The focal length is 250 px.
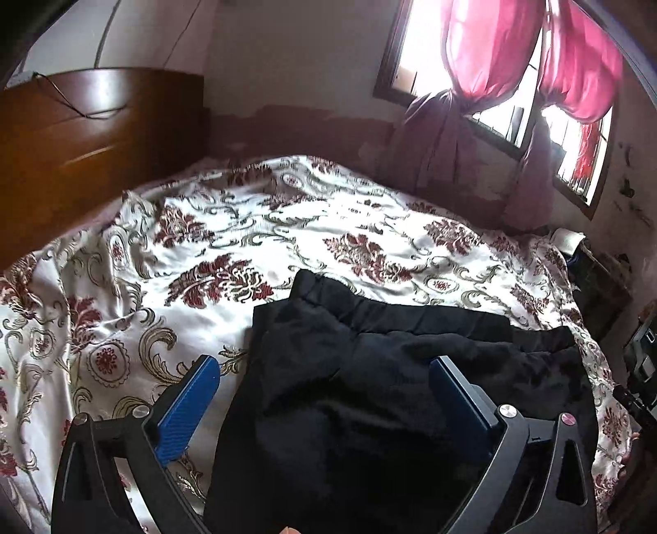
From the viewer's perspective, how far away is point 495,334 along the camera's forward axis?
24.7 centimetres

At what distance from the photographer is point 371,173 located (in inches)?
50.67

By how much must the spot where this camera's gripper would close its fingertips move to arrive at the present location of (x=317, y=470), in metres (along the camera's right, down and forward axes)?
(-0.004, 0.092, 0.012)

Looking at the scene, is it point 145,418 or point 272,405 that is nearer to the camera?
point 145,418

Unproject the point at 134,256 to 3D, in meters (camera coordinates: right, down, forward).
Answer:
(-0.423, -0.065, 0.450)

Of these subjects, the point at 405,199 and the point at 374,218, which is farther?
the point at 405,199

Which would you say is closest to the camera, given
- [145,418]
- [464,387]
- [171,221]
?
[145,418]

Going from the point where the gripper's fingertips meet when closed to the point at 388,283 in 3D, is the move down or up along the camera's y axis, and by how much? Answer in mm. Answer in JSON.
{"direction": "up", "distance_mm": 40}

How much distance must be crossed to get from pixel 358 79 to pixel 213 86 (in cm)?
87.8

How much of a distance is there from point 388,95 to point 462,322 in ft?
4.334

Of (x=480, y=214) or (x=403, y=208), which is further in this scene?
(x=480, y=214)

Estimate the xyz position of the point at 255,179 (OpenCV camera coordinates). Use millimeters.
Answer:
(-246, -380, 833)

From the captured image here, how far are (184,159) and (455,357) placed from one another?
1.479 metres

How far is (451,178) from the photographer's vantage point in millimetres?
1132

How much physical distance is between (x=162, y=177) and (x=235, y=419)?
49.23 inches

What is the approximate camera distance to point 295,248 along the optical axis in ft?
1.602

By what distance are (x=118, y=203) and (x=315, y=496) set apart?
1.023 meters

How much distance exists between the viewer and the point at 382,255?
22.96 inches

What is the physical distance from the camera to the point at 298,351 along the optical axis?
0.202 m

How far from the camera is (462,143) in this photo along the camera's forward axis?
103.8cm

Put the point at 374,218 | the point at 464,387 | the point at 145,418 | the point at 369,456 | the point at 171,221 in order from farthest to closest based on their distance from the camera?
the point at 374,218 → the point at 171,221 → the point at 369,456 → the point at 464,387 → the point at 145,418

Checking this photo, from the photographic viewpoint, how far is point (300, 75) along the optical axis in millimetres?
1047

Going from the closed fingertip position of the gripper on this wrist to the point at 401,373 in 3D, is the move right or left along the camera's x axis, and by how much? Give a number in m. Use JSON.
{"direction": "right", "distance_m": 0.066}

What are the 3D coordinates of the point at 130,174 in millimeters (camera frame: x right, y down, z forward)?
(-796, -458, 741)

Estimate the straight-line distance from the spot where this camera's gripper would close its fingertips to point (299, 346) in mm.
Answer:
79

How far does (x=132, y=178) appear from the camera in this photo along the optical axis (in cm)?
76.0

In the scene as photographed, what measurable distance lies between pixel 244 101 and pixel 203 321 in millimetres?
1464
